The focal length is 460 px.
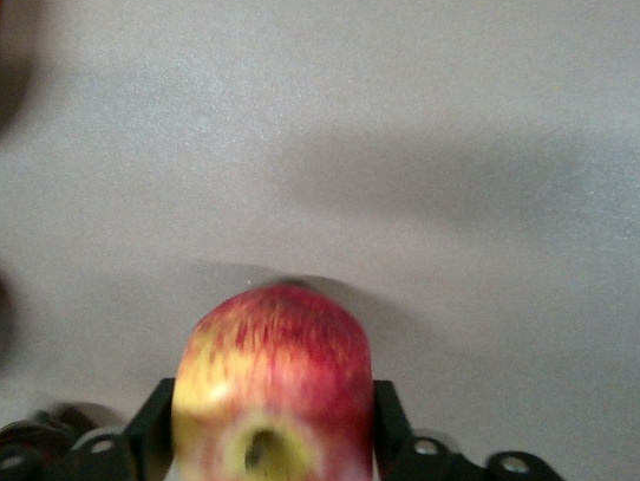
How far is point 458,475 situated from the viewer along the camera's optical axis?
109 mm

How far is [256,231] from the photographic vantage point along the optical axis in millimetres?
181

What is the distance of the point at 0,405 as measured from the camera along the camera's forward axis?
0.21 metres

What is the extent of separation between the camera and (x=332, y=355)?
0.13 meters

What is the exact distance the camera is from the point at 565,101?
16.1 centimetres

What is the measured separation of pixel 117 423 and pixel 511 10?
23.1 centimetres

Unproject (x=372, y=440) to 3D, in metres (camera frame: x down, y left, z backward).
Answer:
(0.059, -0.015, -0.135)

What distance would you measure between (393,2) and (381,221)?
0.08 m

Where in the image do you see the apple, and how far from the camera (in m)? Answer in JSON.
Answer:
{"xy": [274, 397], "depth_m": 0.121}

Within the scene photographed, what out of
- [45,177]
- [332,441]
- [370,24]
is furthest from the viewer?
[45,177]

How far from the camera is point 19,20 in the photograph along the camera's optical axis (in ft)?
0.57

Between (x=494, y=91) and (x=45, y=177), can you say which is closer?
(x=494, y=91)

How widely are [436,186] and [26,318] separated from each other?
18.5 centimetres

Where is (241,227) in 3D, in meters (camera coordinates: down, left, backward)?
(-0.005, 0.031, -0.181)

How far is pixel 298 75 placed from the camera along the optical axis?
167 mm

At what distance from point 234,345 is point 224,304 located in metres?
0.02

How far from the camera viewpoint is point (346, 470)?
0.414 feet

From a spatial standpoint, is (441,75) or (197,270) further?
(197,270)
